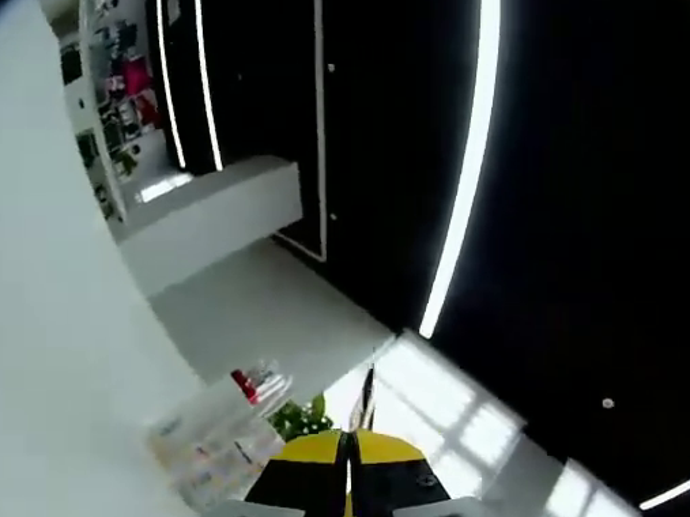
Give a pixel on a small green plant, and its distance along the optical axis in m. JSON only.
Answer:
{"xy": [298, 418], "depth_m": 0.879}

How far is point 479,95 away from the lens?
134.1cm

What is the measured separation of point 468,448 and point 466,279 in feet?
5.059

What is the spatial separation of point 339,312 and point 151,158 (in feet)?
15.551

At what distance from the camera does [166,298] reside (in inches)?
127.55

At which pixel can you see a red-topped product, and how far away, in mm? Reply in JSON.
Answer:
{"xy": [248, 385], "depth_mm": 275}

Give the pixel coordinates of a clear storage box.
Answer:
[217, 431]

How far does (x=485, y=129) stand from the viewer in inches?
56.46

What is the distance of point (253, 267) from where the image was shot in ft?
12.400

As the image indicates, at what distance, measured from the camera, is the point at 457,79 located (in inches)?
64.97

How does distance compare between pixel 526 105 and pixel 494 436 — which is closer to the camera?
pixel 526 105

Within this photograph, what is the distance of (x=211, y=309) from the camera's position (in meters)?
3.143

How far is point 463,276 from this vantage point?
2.353 metres

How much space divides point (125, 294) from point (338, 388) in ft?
7.548

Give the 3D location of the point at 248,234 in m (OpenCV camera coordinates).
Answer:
(-1.039, -0.275, 3.002)

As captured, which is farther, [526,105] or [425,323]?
[425,323]

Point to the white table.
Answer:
(29,362)

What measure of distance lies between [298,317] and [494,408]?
2318mm

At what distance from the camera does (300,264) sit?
386.3cm

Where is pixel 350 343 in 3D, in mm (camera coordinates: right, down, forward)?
(57, 871, 2880)

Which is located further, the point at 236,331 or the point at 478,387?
the point at 236,331
